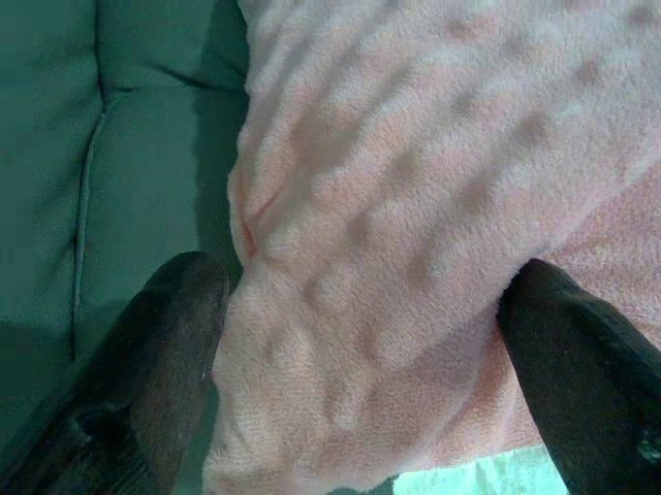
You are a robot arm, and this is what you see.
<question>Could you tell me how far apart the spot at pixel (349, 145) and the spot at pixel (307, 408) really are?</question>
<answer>They're about 6.6 cm apart.</answer>
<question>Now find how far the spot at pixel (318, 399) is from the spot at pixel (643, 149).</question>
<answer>Close to 9.0 cm.</answer>
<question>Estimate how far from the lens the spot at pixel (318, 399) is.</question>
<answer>About 10.2 cm.</answer>
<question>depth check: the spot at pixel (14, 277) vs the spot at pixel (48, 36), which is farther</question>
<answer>The spot at pixel (48, 36) is farther.</answer>
